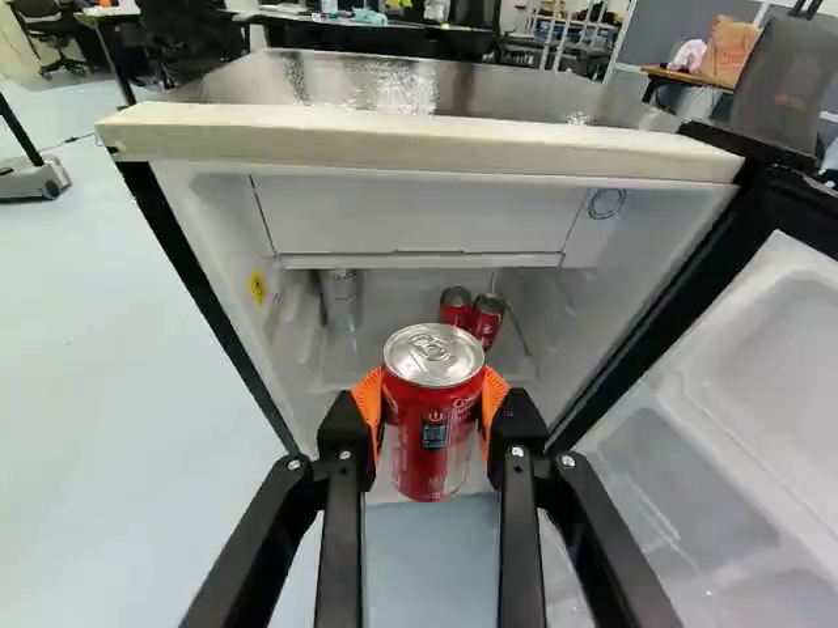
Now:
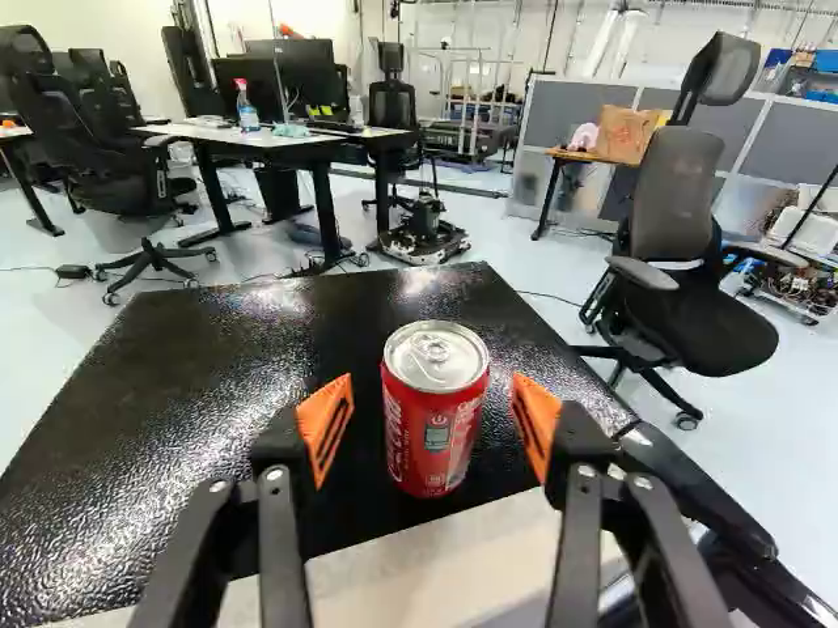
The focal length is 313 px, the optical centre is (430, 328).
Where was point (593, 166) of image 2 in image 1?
[695, 92]
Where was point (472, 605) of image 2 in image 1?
[558, 141]
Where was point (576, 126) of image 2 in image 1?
[681, 43]
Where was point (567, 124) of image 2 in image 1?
[671, 42]
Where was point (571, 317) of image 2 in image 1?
hidden
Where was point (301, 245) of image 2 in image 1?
hidden
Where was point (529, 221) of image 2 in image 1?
hidden
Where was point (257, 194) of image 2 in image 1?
hidden
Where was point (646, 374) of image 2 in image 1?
hidden
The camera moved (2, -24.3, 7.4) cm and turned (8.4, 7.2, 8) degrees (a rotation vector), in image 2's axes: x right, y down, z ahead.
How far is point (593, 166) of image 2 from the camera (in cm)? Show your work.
Same point in image 1: (695, 92)
Lens distortion: too large to triangulate
Depth by eye ≈ 279.0 cm
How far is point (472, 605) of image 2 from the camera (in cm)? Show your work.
Same point in image 1: (558, 141)
Lens distortion: small
Corrected for the turn = (558, 141) rotated by (-8.4, -7.2, -8) degrees = (486, 192)
Parallax in y = 192 − 605 = -413 px
Pixels from centre = 192 − 328 = -136 px
Depth = (focal length × move down − pixels from centre × move ahead) / parallax = (313 × (-24.3) − (-136) × 7.4) / (-413) = (-7605.9 − (-1006.4)) / (-413) = -6599.5 / (-413) = 16.0 cm
